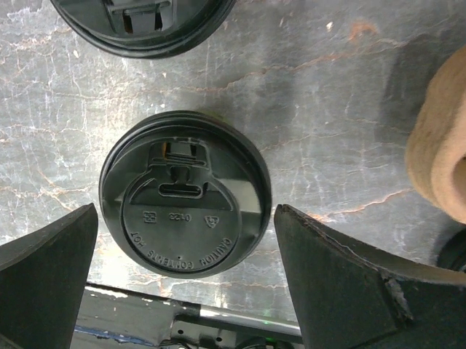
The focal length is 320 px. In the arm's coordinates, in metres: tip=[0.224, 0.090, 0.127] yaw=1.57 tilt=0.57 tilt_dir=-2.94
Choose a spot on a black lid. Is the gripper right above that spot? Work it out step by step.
Black lid: pixel (186, 188)
Spot straight below the gripper: (185, 209)
Offset right in the picture ≈ 0.000 m
Offset up in the picture ≈ 0.011 m
Picture right, in the arm's axes = (cos(yaw), sin(yaw)) = (cos(1.57), sin(1.57)) = (0.001, 1.000)
Picture up, in the arm's axes = (-sin(yaw), cos(yaw)) = (-1.000, 0.001)
Move = offset right * picture right + offset up * picture up = 0.000 * (0.001, 1.000) + 0.011 * (-1.000, 0.001) = (-0.011, 0.000) m
New position = tip + move = (0.224, 0.090) + (-0.011, 0.000) = (0.213, 0.090) m
Length of the move = sqrt((-0.011)^2 + 0.000^2) = 0.011 m
Lined up (within 0.02 m)? 0.011 < 0.02, so yes
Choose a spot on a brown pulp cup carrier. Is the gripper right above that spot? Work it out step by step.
Brown pulp cup carrier: pixel (452, 145)
Spot straight below the gripper: (185, 209)
Offset right in the picture ≈ 0.137 m
Offset up in the picture ≈ 0.026 m
Picture right, in the arm's axes = (cos(yaw), sin(yaw)) = (cos(1.57), sin(1.57)) = (0.001, 1.000)
Picture up, in the arm's axes = (-sin(yaw), cos(yaw)) = (-1.000, 0.001)
Move = offset right * picture right + offset up * picture up = 0.137 * (0.001, 1.000) + 0.026 * (-1.000, 0.001) = (-0.026, 0.137) m
New position = tip + move = (0.224, 0.090) + (-0.026, 0.137) = (0.198, 0.227) m
Length of the move = sqrt((-0.026)^2 + 0.137^2) = 0.139 m
Lined up (within 0.02 m)? 0.139 >= 0.02, so no
